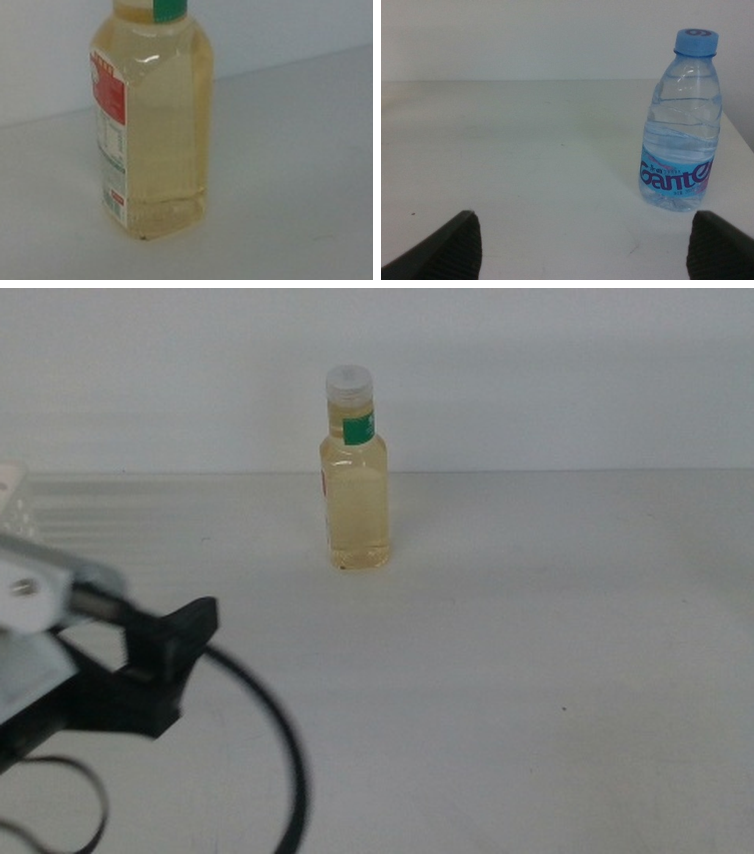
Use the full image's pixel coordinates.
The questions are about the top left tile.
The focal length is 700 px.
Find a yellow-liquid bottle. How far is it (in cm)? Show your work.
Position in the image: (150, 82)
Opposite edges: (90, 68), (212, 68)
Apparent size = 212 − 90 = 122 px
Actual size ≈ 7.0 cm
Distance from the camera = focal length × actual size ÷ apparent size = 700 × 7.0 ÷ 122 = 40.2 cm
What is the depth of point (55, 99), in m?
0.553
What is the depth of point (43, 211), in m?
0.494
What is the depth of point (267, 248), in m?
0.470
